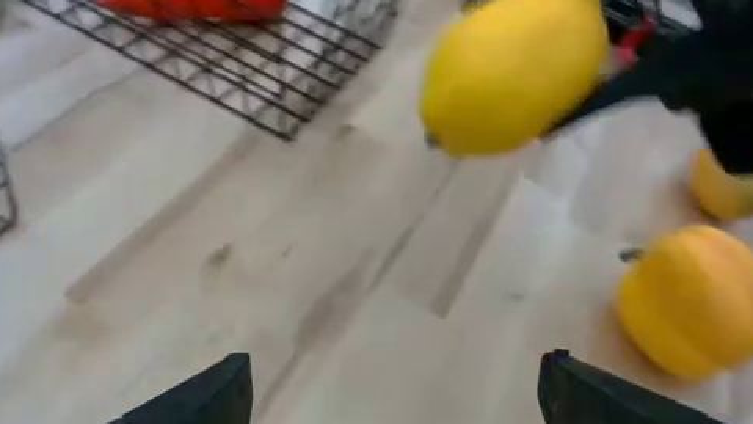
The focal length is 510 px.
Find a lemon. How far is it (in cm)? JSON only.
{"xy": [513, 69], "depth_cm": 15.2}
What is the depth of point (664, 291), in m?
0.281
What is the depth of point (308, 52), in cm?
41.6
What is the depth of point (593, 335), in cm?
31.8
